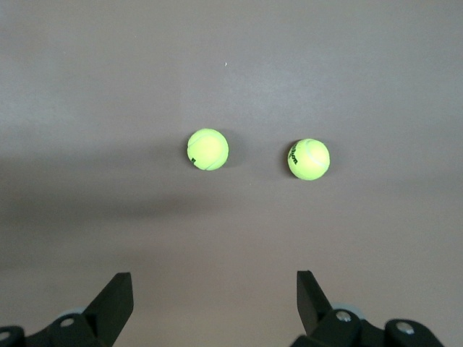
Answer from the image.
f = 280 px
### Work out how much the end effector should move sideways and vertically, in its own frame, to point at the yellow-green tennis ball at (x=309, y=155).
right by 13.2 cm, up by 5.7 cm

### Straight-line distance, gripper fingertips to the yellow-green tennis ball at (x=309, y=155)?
~31.5 cm

